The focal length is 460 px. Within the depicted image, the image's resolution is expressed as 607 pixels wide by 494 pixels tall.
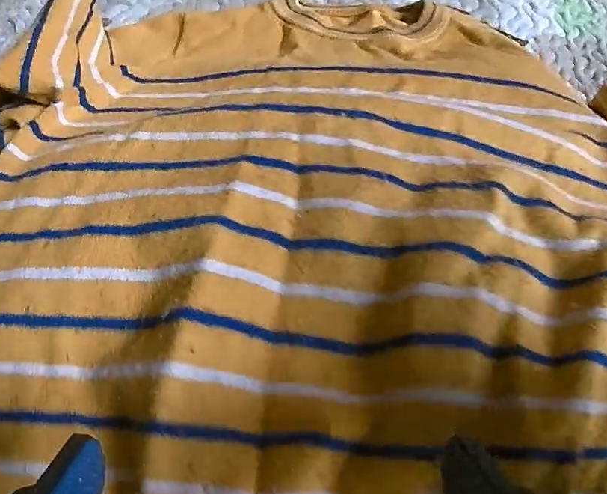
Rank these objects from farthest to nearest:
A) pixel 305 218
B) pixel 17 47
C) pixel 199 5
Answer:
pixel 199 5 > pixel 17 47 > pixel 305 218

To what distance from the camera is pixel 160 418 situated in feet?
0.46

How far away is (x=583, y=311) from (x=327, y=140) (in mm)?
141

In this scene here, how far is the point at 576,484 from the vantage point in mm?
146

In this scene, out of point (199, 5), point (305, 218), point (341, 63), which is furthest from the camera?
point (199, 5)

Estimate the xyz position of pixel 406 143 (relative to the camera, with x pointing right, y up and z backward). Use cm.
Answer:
(5.1, 5.2, -22.2)

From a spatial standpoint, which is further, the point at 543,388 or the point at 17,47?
the point at 17,47

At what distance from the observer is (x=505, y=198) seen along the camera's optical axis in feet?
0.66

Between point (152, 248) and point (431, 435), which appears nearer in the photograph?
point (431, 435)

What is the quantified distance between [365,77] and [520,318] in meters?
0.18

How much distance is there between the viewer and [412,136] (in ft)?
0.74

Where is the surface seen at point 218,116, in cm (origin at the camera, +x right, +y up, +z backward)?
(-4.1, 6.6, -22.2)

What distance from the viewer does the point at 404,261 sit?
18.1 centimetres

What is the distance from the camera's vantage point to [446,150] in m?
0.22

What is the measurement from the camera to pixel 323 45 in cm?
33.6

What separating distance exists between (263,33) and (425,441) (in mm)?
328

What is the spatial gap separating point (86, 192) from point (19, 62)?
0.372 ft

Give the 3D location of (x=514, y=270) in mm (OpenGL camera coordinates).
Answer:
(90, -8, -181)

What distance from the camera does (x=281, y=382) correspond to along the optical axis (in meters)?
0.16

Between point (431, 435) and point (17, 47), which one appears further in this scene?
point (17, 47)

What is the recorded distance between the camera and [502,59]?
0.30 meters

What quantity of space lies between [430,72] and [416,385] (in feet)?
0.68

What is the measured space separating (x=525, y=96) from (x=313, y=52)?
0.511 feet
